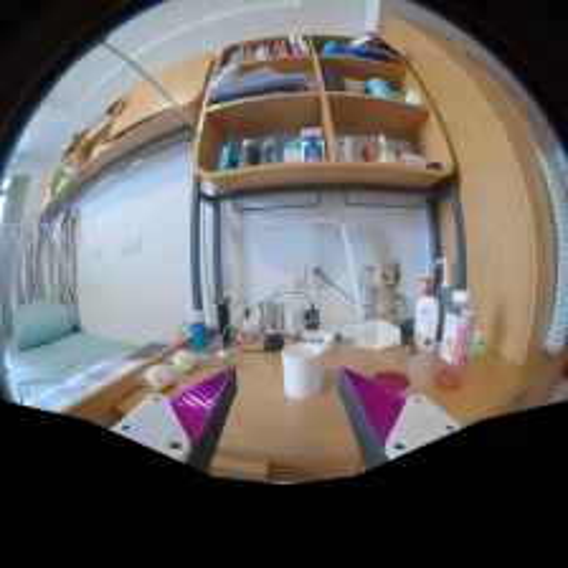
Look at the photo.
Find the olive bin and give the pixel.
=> Not in view.
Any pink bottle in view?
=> Yes.
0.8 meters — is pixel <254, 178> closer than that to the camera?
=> Yes.
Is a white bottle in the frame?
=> Yes.
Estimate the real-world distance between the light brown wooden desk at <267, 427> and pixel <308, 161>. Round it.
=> 0.63 meters.
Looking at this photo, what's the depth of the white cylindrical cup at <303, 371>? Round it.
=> 0.35 meters.
